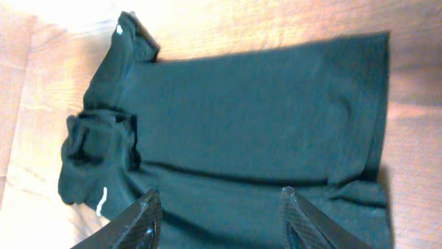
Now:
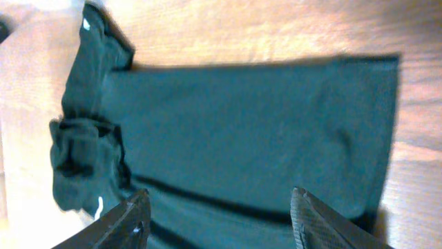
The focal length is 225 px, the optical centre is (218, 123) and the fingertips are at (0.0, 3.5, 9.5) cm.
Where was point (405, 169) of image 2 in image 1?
[400, 125]
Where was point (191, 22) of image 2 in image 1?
[213, 22]
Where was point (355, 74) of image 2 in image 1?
[352, 49]
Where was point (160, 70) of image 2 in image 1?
[181, 62]
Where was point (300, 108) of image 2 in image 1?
[306, 81]
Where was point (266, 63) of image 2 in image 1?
[276, 48]
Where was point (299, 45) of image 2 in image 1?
[305, 32]
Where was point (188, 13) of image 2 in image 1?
[210, 16]
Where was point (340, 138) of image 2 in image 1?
[341, 104]
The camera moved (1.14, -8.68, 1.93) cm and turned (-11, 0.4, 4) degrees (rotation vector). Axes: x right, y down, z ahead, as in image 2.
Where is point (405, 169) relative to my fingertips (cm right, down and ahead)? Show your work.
Same point in image 1: (400, 125)
Lens distortion: small
With the camera's turn undone = (400, 125) rotated by (11, -0.4, -4) degrees = (400, 68)
Disparity in y = 68 - 169 = -101 px
Pixels from centre = 68 - 123 = -55 px
Depth = (focal length * move down - pixels from centre * move ahead) / disparity = (225 * (-8.68) - (-55) * 1.93) / (-101) = (-1953 - (-106.15)) / (-101) = -1846.85 / (-101) = 18.3 cm
Right of the camera ~ 15.4 cm
Down from the camera ~ 3.8 cm
Offset = (right, down, depth) - fingertips = (15.4, 3.8, 18.3) - (0.0, 3.5, 9.5) = (15.4, 0.3, 8.8) cm
If I closed now, would that point be between the fingertips? no
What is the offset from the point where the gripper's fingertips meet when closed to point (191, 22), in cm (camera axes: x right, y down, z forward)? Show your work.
Same point in image 1: (213, 22)
Lens distortion: small
With the camera's turn undone = (213, 22) rotated by (11, -0.4, -4) degrees = (201, -35)
Disparity in y = -35 - 22 = -57 px
Pixels from centre = -35 - 123 = -158 px
Depth = (focal length * move down - pixels from centre * move ahead) / disparity = (225 * (-8.68) - (-158) * 1.93) / (-57) = (-1953 - (-304.94)) / (-57) = -1648.06 / (-57) = 28.9 cm
Right of the camera = (x - centre x) * depth / focal length = (191 - 218) * 28.9 / 225 = -3.5 cm
Down from the camera = (y - centre y) * depth / focal length = (22 - 123) * 28.9 / 225 = -13.0 cm
Offset = (right, down, depth) - fingertips = (-3.5, -13.0, 28.9) - (0.0, 3.5, 9.5) = (-3.5, -16.5, 19.4) cm
If I closed now, would that point be between the fingertips? no
